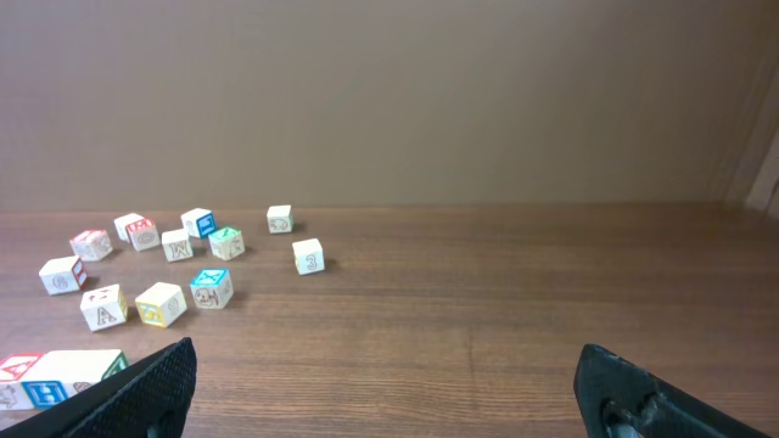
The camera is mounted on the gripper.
**Am I, at my fingertips, closer than 50cm to the drawing located at (104, 316)? Return JSON.**
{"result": true}

